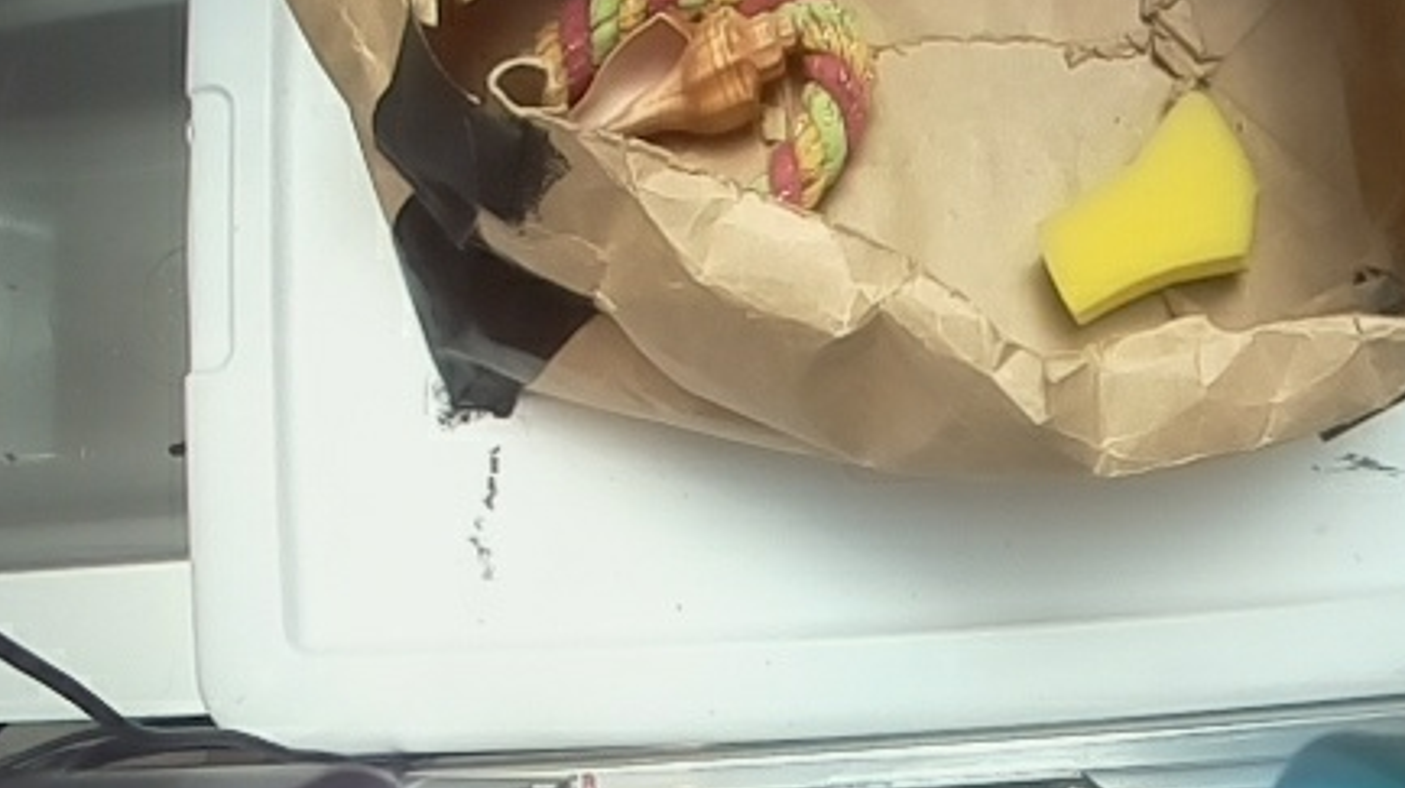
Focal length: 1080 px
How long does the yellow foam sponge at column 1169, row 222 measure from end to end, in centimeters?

6.0 centimeters

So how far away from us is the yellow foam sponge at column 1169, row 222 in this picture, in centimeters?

26.6 centimeters

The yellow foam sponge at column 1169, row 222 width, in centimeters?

3.3 centimeters

